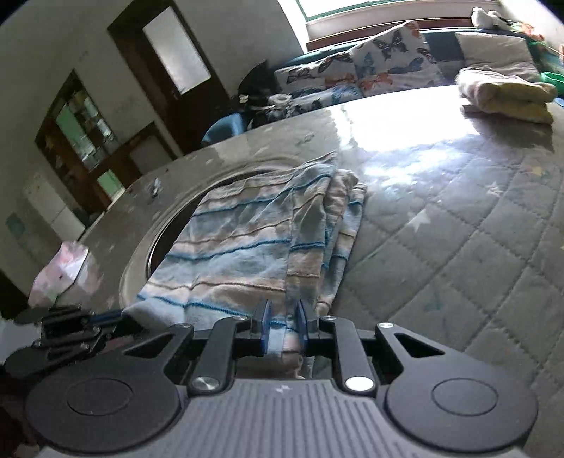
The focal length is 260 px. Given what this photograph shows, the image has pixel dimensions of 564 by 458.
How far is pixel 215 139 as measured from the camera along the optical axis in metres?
1.44

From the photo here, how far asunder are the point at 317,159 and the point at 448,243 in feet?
0.71

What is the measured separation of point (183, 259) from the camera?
0.844 ft

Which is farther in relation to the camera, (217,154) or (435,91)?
(217,154)

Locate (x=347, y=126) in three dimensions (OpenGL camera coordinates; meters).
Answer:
(0.103, 0.189, -0.380)

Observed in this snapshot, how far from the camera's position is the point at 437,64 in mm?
1208

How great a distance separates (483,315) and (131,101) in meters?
3.21

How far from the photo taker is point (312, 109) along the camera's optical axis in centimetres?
150.9

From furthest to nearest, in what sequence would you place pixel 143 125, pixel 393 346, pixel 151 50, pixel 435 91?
pixel 143 125 → pixel 151 50 → pixel 435 91 → pixel 393 346

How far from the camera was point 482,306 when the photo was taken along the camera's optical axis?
0.407 ft

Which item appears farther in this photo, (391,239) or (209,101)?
(209,101)

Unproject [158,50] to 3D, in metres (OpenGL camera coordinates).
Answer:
(-1.348, 2.095, -2.000)

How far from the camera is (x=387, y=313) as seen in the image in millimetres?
154

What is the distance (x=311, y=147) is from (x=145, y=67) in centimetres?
287.9

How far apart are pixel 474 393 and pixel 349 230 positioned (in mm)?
170

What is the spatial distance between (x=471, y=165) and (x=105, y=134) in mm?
3944

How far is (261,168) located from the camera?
39.1 centimetres

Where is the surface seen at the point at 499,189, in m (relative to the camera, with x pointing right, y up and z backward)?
(0.198, 0.051, -0.173)

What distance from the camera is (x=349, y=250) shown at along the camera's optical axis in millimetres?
197

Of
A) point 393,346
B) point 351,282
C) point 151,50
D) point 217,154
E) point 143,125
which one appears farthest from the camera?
point 143,125

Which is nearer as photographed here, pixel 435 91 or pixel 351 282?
pixel 351 282

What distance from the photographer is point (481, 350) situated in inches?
4.25

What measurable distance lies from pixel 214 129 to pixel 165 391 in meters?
1.62
